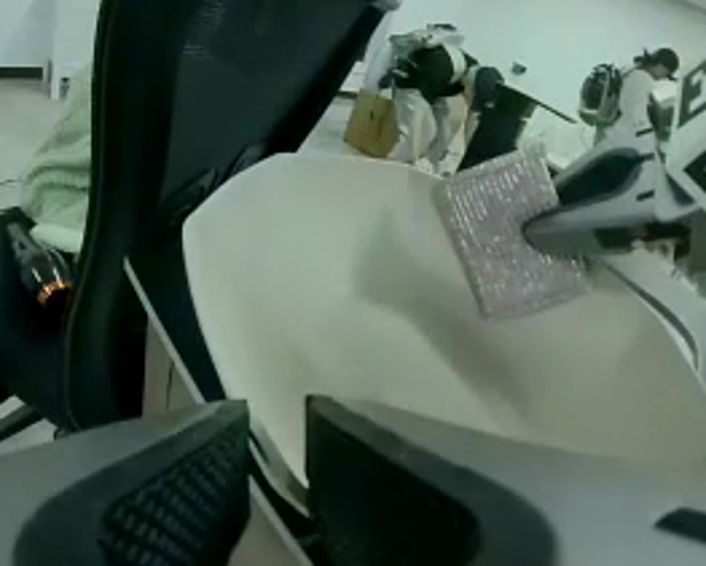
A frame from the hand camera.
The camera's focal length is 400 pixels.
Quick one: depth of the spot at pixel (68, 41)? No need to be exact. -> approximately 188 cm
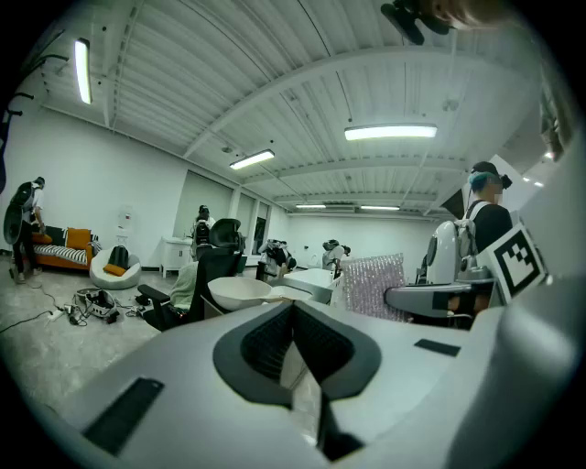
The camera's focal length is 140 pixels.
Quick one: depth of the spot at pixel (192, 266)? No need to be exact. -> approximately 104 cm
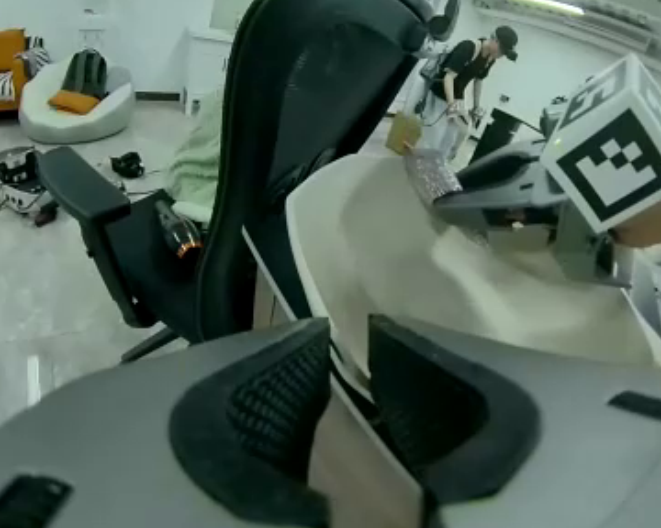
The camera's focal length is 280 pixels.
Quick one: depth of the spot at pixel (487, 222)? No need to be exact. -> approximately 20 cm
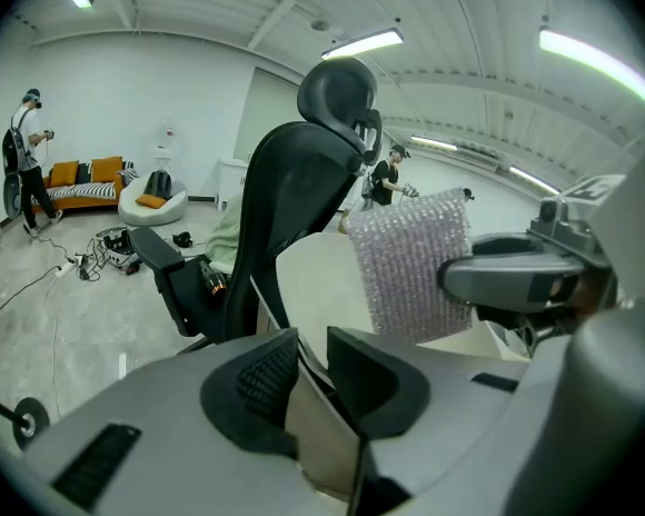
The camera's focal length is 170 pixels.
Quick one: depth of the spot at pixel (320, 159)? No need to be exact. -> approximately 24 cm
